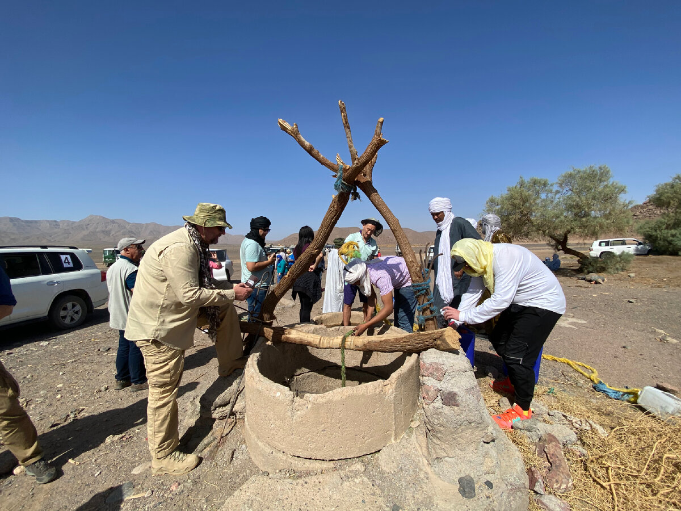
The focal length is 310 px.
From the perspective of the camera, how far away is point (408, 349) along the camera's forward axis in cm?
277

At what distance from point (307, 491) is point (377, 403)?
0.75m

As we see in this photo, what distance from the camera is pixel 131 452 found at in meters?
2.94

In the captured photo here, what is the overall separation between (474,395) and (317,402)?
122cm

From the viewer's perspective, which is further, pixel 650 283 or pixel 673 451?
pixel 650 283

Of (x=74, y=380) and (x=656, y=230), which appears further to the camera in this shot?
(x=656, y=230)

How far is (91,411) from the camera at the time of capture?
3.61 metres

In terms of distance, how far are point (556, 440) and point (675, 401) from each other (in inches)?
52.6

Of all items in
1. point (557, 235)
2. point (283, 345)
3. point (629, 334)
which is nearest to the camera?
point (283, 345)

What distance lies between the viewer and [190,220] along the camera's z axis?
2576 mm

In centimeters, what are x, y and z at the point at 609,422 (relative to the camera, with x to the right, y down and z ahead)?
(260, 161, 300)

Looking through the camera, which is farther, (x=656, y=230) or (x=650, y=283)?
(x=656, y=230)

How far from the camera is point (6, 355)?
16.5ft

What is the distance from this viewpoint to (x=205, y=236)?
2.65 m

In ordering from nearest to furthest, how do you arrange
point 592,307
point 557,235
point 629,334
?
point 629,334 < point 592,307 < point 557,235

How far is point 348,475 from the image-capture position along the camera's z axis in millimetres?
2258

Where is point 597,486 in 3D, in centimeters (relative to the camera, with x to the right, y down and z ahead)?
(193, 174, 234)

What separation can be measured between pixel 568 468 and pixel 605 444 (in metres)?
0.60

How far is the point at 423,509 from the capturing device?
2068 millimetres

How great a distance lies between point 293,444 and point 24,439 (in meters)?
2.19

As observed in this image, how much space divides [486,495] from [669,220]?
66.0ft

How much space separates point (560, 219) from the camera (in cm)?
1308

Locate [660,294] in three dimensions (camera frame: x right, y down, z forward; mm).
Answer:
(8965, 1104, 8703)
